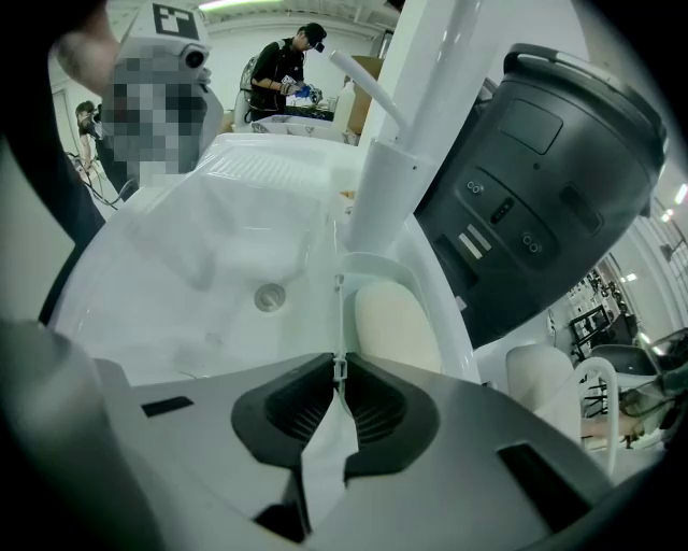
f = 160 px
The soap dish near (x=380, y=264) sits 14.7 centimeters from the camera.
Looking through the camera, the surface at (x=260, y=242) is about 34.4 centimeters away.
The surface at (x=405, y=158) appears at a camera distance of 9.1 centimeters.
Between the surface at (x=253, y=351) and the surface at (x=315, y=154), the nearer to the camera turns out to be the surface at (x=253, y=351).
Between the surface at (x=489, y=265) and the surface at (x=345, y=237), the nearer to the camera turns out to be the surface at (x=345, y=237).
